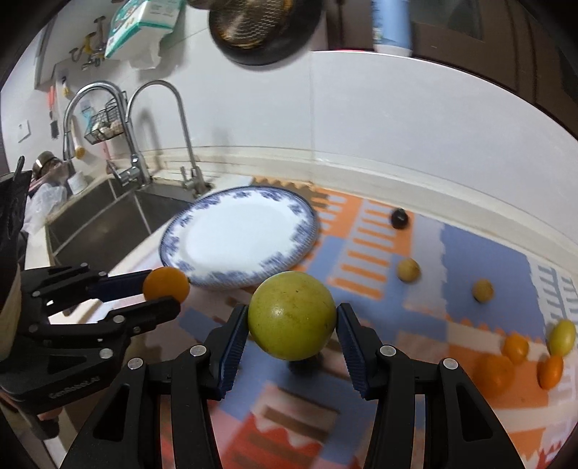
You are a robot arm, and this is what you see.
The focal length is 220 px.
How wide is the large green-yellow fruit, so I know how far to open the claw?
Around 1.8 inches

which of the steel sink and the patterned orange-and-blue mat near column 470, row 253 does the camera see from farther away
The steel sink

Between the large green-yellow fruit and the blue-rimmed plate, which is further from where the shot was taken?
The blue-rimmed plate

